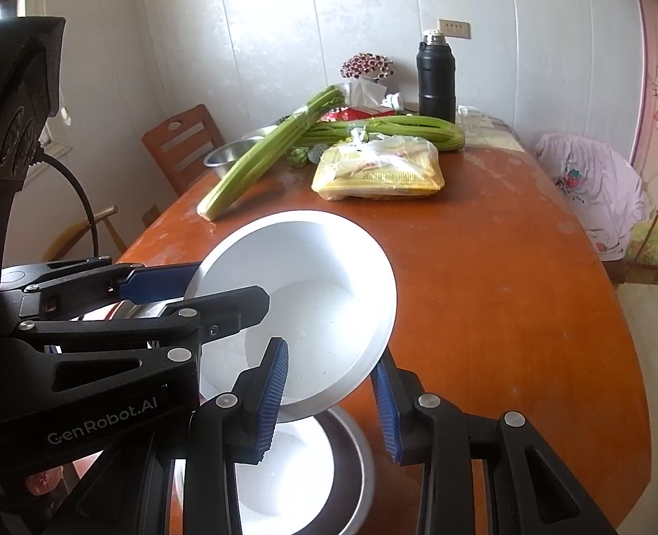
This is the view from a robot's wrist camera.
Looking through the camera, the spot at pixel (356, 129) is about 454 mm away.
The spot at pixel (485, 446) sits 60 mm from the camera.
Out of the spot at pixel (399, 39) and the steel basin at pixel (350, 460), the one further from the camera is the spot at pixel (399, 39).
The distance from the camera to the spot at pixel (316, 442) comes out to 162 mm.
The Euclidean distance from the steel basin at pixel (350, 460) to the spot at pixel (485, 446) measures 127 mm.
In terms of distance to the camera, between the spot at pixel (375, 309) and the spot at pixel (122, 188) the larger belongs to the spot at pixel (122, 188).
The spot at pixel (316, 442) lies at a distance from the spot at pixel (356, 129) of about 461 mm.
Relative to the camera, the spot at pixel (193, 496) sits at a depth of 40 mm.
